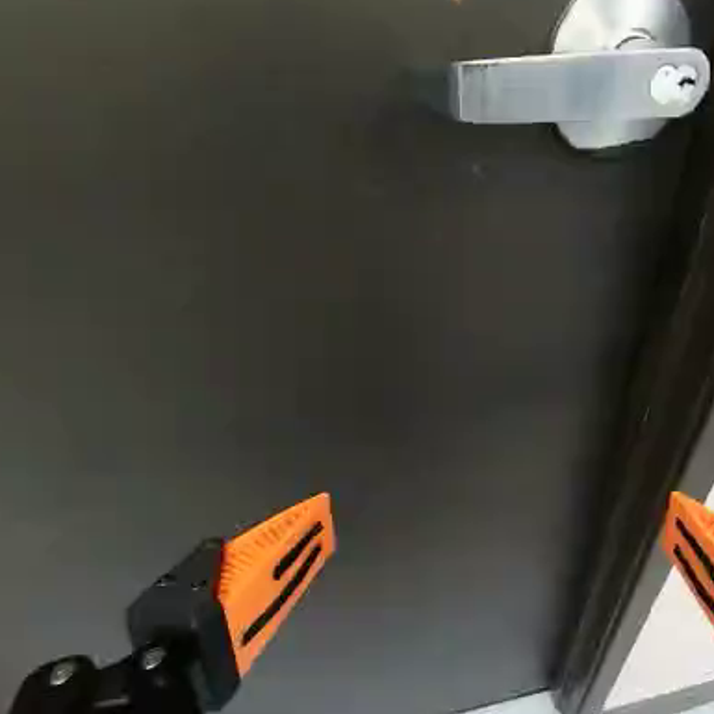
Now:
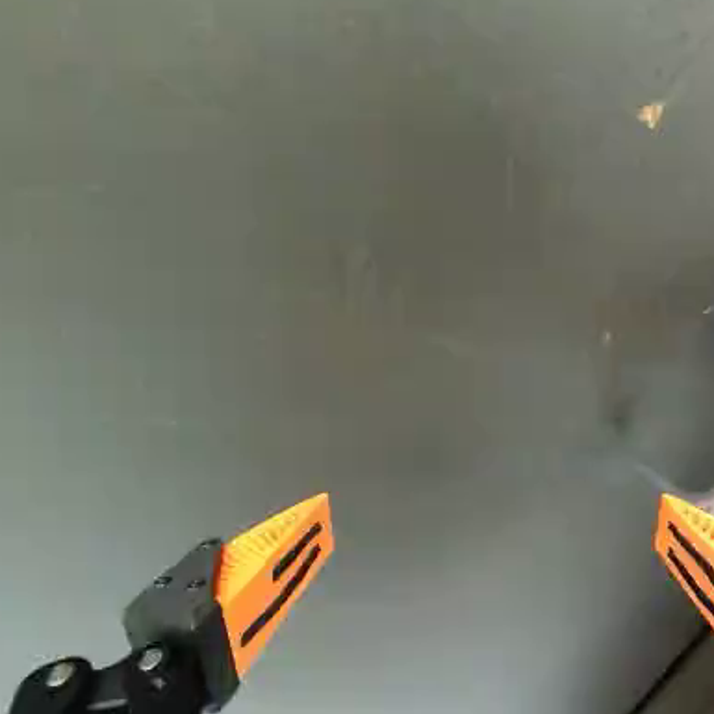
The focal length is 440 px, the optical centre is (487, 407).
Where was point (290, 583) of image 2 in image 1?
on the gripper
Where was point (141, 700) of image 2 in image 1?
on the gripper
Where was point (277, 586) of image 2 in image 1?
on the gripper
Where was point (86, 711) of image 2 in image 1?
on the gripper
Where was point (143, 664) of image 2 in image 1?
on the gripper
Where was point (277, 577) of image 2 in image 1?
on the gripper
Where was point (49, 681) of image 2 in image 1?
on the gripper
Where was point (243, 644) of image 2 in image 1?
on the gripper
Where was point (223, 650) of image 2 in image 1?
on the gripper
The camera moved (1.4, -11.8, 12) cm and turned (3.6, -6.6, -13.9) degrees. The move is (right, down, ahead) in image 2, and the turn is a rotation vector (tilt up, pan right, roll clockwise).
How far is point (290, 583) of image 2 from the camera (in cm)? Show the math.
In image 1: it moves with the camera, so can't triangulate
Estimated depth: about 15.3 cm
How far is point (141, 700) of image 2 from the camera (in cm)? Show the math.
In image 1: it moves with the camera, so can't triangulate
Estimated depth: about 9.4 cm
